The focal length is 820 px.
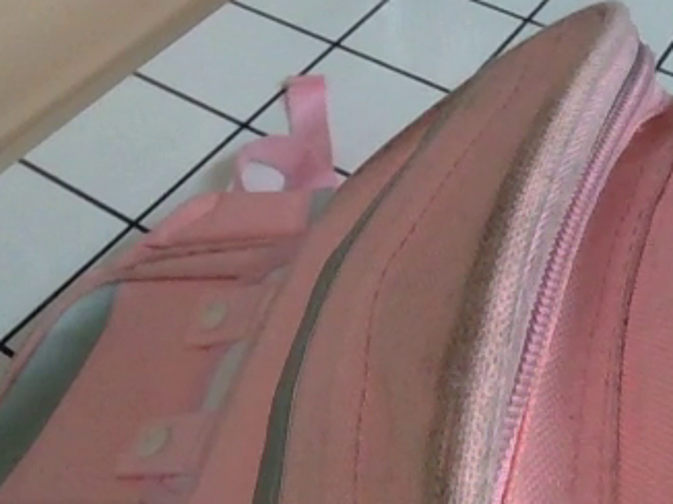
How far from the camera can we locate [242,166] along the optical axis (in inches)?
19.59

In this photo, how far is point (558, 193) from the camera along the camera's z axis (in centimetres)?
10.3

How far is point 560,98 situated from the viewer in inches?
4.46

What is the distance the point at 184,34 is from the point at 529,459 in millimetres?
555

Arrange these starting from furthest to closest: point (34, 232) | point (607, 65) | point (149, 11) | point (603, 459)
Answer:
point (149, 11) → point (34, 232) → point (607, 65) → point (603, 459)

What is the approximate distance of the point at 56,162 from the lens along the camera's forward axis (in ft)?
1.73

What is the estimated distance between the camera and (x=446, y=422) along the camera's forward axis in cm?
8.6

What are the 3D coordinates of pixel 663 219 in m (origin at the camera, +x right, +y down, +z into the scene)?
(0.046, -0.005, 0.112)

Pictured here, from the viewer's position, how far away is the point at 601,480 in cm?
9.6

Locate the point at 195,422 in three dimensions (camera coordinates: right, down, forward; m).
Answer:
(-0.063, 0.077, 0.375)

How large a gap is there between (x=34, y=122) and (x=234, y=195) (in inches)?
6.57

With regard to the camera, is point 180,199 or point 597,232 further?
point 180,199

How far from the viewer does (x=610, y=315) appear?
0.355ft

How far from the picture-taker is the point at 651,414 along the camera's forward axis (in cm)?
9.7

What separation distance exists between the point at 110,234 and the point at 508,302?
0.42 meters

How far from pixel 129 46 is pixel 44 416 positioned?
11.98 inches

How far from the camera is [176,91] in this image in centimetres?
56.3

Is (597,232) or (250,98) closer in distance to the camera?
(597,232)

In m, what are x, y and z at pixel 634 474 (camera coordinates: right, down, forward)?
(0.036, 0.027, 0.094)

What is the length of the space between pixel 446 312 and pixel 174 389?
0.31 meters

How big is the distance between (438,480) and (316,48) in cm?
52.9

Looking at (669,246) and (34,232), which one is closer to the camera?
(669,246)

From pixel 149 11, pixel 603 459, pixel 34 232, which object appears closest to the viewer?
pixel 603 459
